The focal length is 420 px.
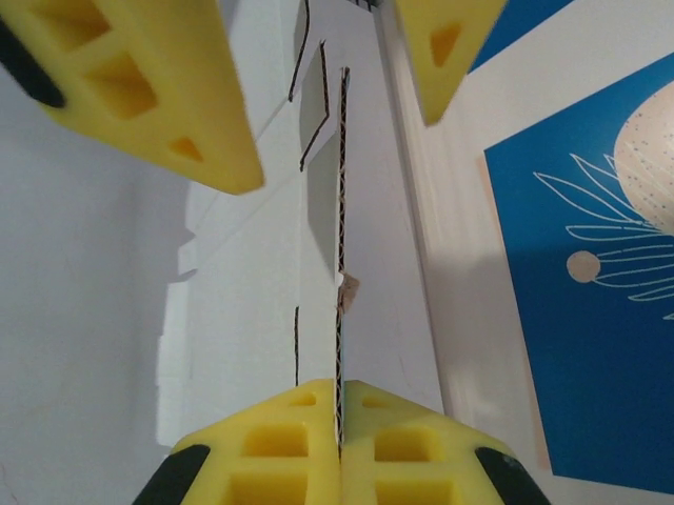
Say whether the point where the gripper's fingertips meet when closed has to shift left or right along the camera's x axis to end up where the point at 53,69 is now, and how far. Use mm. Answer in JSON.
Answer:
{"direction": "left", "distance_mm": 48}

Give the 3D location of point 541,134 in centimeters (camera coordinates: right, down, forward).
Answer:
(25.8, -14.8, 51.3)

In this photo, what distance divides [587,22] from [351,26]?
35.5 cm

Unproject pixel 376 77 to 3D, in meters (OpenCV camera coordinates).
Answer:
(0.070, -0.293, 0.690)

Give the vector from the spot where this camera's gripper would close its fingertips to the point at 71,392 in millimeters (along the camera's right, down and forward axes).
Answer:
(-215, 80, 238)

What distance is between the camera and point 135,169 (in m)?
0.41

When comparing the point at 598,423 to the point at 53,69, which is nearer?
the point at 53,69

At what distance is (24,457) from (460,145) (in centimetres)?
60.2

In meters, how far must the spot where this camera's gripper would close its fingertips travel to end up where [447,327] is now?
0.55

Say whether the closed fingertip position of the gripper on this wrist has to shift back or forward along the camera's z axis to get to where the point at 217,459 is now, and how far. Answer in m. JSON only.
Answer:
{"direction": "back", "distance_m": 0.034}

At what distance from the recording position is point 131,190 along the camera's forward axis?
40.3cm

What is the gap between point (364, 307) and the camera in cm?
54.1

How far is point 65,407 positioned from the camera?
1.074 feet

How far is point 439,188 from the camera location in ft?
2.09

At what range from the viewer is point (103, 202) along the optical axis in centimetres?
38.5

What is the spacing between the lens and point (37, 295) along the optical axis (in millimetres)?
335

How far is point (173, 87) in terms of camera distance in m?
0.07

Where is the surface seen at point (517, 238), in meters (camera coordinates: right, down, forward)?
(0.235, -0.018, 0.529)

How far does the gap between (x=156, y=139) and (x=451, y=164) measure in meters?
0.59

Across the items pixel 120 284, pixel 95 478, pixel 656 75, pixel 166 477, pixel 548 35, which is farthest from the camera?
pixel 548 35

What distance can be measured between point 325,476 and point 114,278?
37.4 centimetres

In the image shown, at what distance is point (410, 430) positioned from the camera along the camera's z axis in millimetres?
71

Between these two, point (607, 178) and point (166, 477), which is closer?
point (166, 477)

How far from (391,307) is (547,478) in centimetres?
27.0

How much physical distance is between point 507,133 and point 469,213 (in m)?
0.12

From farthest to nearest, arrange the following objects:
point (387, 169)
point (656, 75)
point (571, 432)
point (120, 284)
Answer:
point (387, 169)
point (571, 432)
point (656, 75)
point (120, 284)

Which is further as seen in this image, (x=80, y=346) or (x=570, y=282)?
(x=570, y=282)
